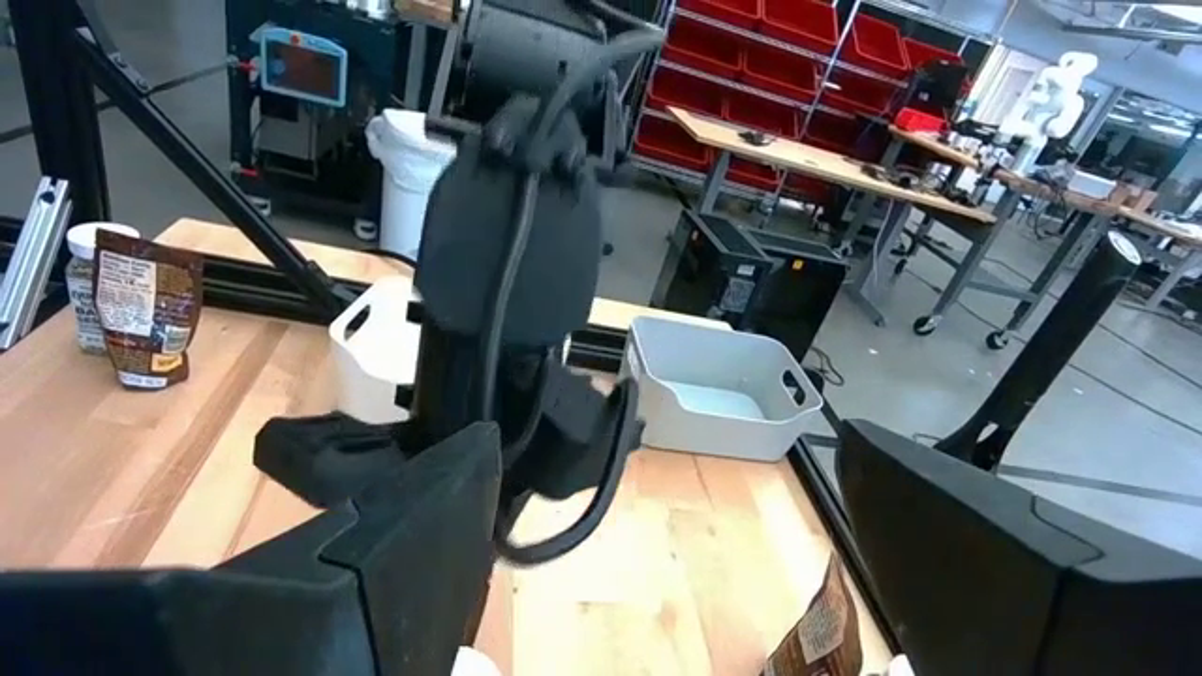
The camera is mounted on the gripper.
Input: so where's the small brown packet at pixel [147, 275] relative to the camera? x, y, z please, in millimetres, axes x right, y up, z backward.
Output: (-356, 52, -469)
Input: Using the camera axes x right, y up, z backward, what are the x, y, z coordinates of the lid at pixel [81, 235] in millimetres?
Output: (-410, 83, -471)
